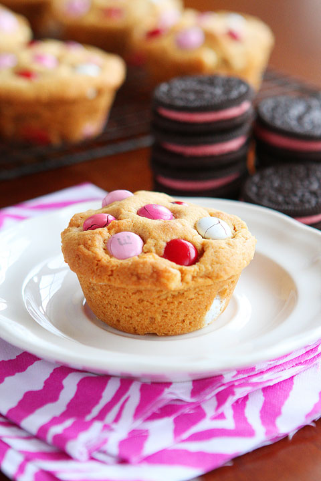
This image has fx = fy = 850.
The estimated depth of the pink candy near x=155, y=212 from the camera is 32.4 centimetres.
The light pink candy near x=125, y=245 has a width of 1.3 centimetres.
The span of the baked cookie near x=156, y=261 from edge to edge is 6.6 centimetres.
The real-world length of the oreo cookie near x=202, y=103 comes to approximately 5.3 centimetres.
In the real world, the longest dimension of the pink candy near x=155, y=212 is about 1.3 centimetres.
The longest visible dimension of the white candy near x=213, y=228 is 1.4 centimetres.
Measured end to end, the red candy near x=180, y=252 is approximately 1.2 centimetres.
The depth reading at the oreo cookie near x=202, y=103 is 44.3 centimetres.
